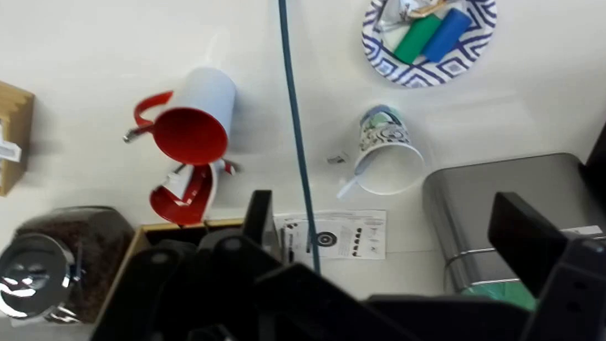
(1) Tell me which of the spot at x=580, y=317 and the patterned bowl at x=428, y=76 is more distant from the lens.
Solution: That's the patterned bowl at x=428, y=76.
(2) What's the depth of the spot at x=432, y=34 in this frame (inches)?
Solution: It's roughly 19.1 inches from the lens.
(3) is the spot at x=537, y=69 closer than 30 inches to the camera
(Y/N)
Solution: Y
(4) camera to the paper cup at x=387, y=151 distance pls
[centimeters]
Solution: Roughly 52.7 centimeters from the viewpoint.
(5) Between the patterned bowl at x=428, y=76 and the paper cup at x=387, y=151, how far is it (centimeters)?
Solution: They're about 10.7 centimeters apart.
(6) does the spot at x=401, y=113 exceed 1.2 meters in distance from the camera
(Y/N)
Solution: N
